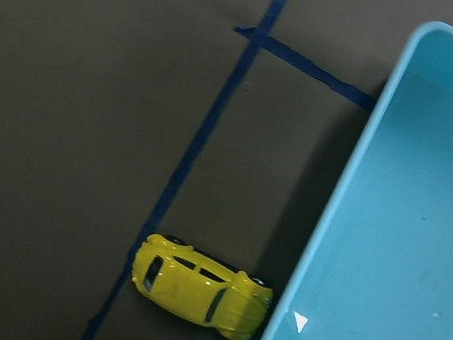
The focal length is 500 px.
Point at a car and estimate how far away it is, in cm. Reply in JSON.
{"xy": [198, 286], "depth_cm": 35.4}
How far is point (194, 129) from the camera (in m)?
0.382
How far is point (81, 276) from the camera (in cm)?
39.7
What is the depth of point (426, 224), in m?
0.381
